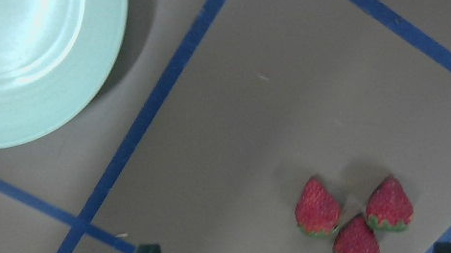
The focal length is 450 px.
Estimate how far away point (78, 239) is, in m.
0.332
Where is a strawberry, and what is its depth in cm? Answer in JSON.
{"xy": [388, 207], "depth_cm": 30.3}
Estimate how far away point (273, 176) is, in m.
0.318
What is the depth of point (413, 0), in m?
0.273
